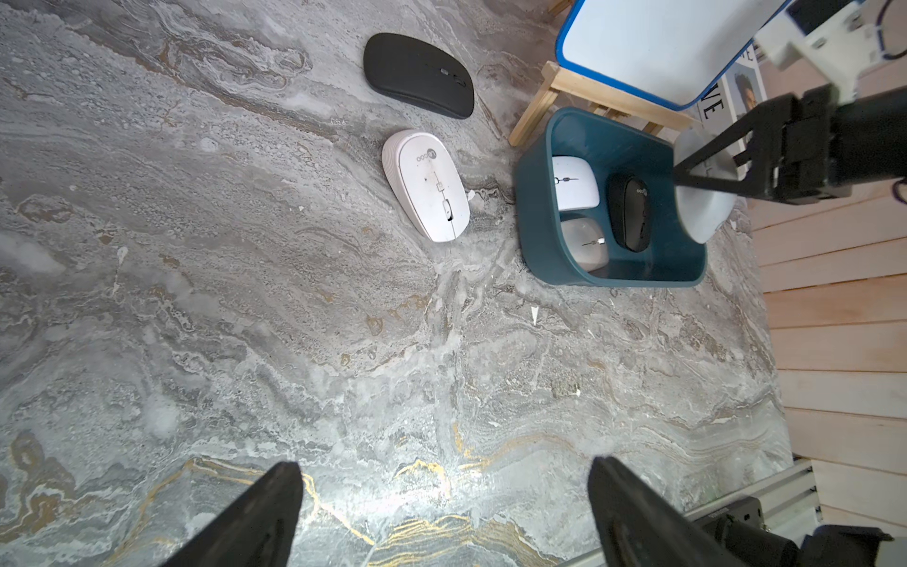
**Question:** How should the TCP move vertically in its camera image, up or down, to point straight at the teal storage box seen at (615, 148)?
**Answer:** up

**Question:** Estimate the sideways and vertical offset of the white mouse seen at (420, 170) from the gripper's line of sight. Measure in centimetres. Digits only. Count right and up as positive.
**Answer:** [-2.1, +5.1]

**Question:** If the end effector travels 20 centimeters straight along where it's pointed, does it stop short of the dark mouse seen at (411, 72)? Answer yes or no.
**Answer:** Yes.

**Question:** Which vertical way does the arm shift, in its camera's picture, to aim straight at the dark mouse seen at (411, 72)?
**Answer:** up

